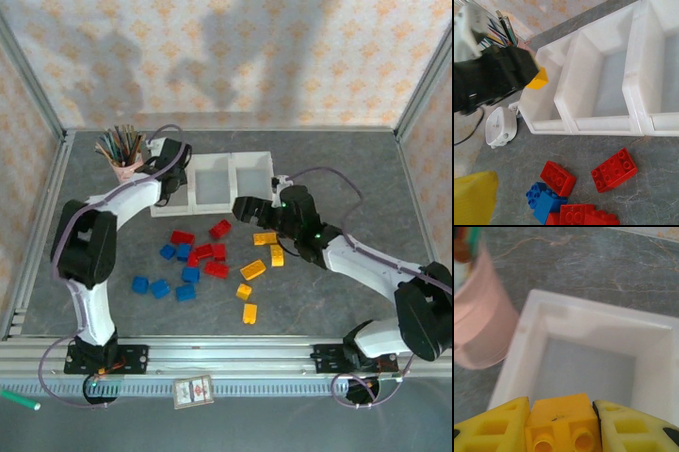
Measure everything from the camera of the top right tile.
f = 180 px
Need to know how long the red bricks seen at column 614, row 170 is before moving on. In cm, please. ~6.1 centimetres
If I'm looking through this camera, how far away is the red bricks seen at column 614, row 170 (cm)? ~23.9 centimetres
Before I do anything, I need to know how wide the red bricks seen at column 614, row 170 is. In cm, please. ~3.6 centimetres
